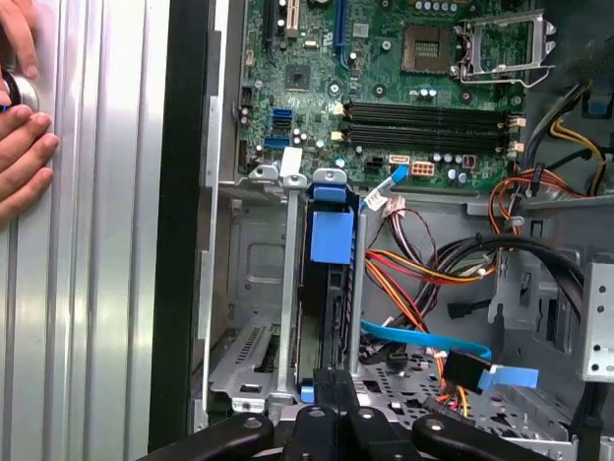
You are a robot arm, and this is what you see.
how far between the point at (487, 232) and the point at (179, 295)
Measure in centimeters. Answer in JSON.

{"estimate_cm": 28.4}

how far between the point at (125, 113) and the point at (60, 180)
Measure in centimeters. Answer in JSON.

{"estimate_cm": 8.8}

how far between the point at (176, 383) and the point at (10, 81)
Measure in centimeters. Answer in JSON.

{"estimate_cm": 32.6}

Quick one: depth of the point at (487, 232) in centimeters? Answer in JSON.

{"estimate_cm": 35.5}

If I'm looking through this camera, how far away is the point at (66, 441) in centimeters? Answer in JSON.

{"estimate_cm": 36.9}

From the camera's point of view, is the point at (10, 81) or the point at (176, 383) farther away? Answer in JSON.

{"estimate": "point at (10, 81)"}

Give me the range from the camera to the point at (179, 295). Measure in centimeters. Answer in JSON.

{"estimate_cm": 18.9}

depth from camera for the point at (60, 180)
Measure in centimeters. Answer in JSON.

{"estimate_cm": 36.4}

